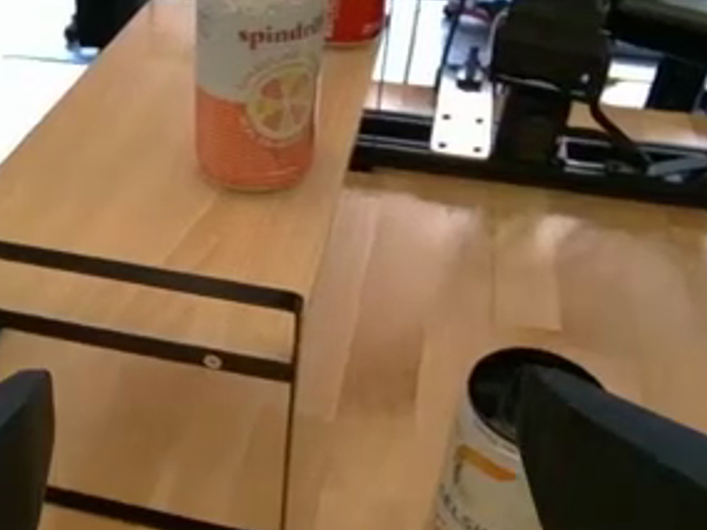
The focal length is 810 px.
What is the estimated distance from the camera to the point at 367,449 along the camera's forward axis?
49.6 centimetres

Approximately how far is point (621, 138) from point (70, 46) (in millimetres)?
2576

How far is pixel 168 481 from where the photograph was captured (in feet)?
1.50

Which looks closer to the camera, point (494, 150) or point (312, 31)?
point (312, 31)

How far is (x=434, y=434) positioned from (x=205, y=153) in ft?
0.74

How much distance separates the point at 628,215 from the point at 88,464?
49.1 cm

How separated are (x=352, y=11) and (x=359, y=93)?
0.218 feet

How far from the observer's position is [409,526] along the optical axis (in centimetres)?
45.6

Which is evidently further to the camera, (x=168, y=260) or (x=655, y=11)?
(x=655, y=11)

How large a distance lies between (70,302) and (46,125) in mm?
173

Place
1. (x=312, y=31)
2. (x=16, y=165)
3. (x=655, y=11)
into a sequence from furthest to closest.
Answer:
(x=655, y=11), (x=16, y=165), (x=312, y=31)

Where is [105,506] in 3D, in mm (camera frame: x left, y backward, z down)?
(139, -436, 136)

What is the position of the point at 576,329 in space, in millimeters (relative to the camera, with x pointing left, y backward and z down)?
(-152, -601, 45)

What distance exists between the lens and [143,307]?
35.8 cm

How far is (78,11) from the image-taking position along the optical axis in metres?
2.56

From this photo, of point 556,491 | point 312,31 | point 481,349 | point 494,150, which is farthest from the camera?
point 494,150

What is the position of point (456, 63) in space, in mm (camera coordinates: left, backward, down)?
(-116, -980, -236)

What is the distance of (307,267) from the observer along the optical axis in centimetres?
39.2

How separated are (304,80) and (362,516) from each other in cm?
24.1

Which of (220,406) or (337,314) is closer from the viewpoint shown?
(220,406)

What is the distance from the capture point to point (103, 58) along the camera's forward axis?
56.0 centimetres

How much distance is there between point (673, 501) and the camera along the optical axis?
0.08 metres

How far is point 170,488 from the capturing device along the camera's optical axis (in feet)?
1.49
